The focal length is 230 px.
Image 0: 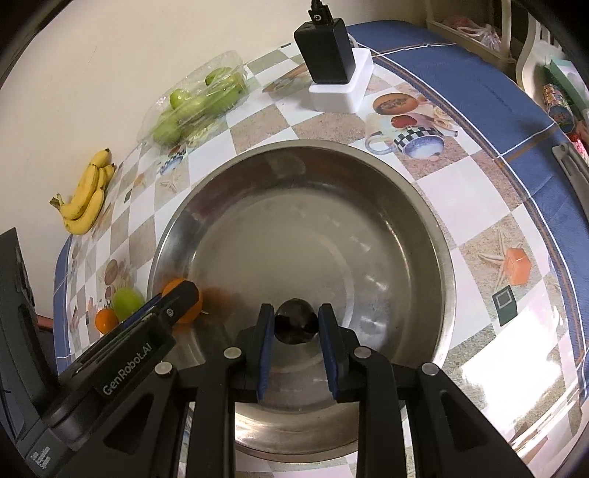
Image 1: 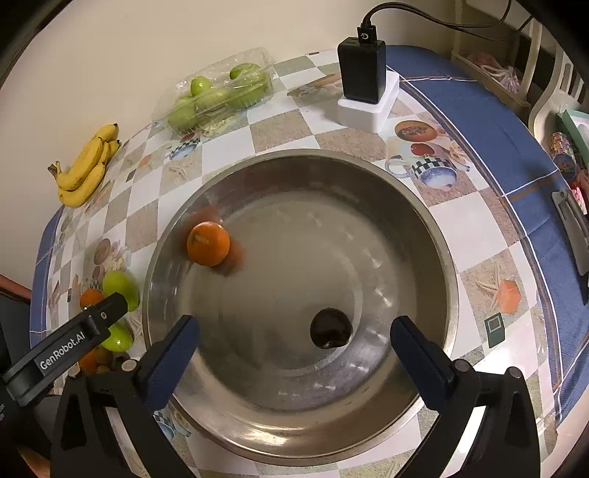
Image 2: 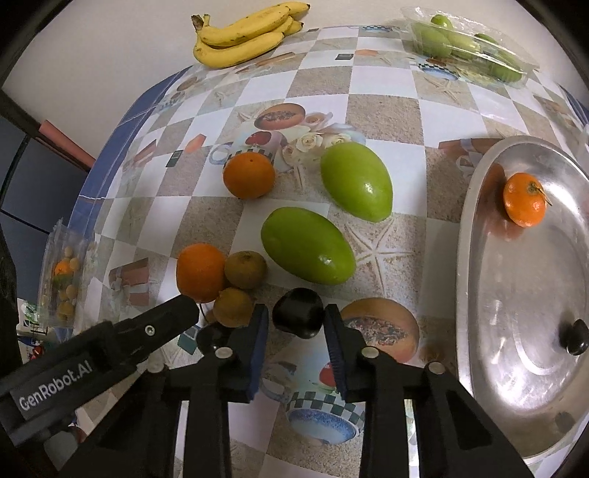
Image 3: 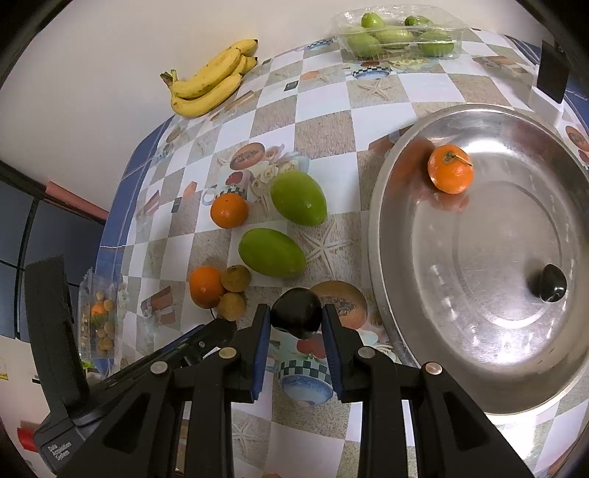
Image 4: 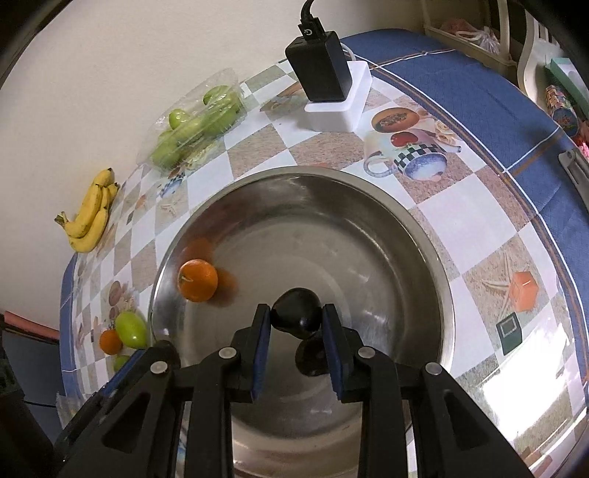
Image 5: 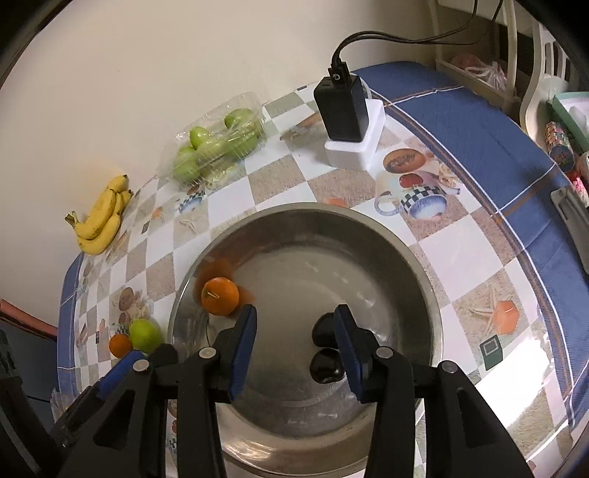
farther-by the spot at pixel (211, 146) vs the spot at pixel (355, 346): 0.194m.
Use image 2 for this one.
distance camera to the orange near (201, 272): 0.132m.
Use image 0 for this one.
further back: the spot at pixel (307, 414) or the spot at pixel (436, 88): The spot at pixel (436, 88).
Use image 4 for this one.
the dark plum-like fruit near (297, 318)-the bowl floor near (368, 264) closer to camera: The dark plum-like fruit.
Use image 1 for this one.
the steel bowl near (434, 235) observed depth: 0.126m.
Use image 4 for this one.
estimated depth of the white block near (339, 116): 0.182m.
